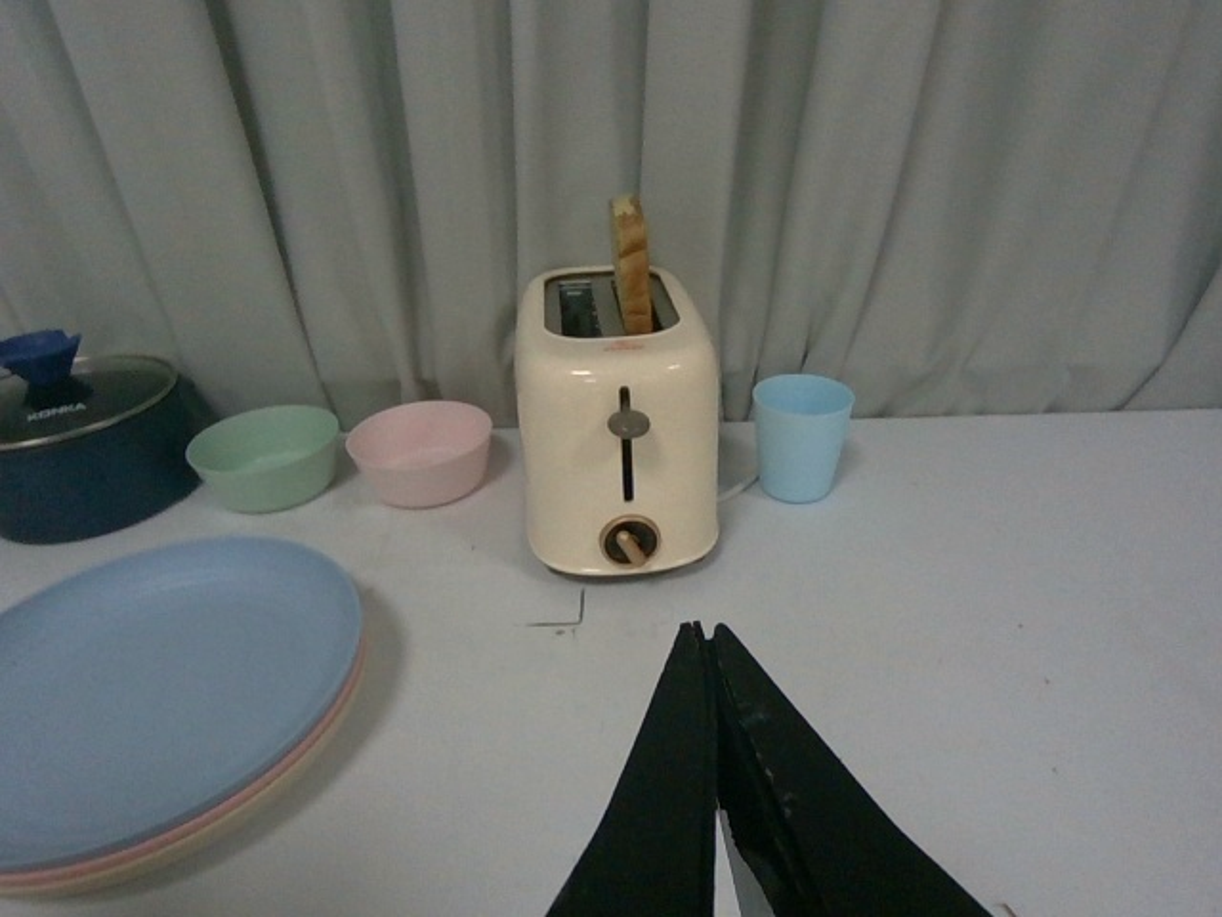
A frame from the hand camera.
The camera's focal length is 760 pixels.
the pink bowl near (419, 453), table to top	0.041 m
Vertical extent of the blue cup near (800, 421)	0.080 m
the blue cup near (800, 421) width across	0.065 m
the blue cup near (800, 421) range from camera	0.555 m
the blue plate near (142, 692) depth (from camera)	0.434 m
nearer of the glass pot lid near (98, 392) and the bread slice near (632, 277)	The bread slice
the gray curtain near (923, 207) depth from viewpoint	0.601 m
